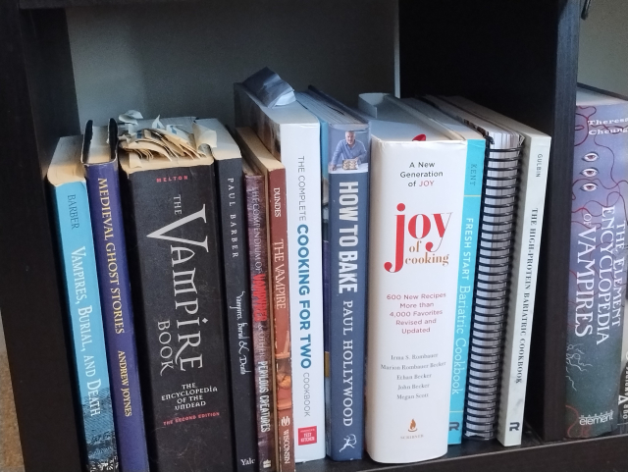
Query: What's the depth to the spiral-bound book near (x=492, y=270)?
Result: Around 785 mm.
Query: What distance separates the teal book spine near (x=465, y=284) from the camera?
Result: Around 788 mm.
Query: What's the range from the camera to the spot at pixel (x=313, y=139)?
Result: Around 736 mm.
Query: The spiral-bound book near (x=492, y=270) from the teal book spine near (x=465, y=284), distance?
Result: Around 22 mm.
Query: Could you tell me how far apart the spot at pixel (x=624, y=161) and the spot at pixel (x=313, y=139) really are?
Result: Around 227 mm.
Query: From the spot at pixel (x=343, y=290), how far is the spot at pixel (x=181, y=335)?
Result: Around 119 mm.
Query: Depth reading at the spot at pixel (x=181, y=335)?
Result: Around 752 mm.
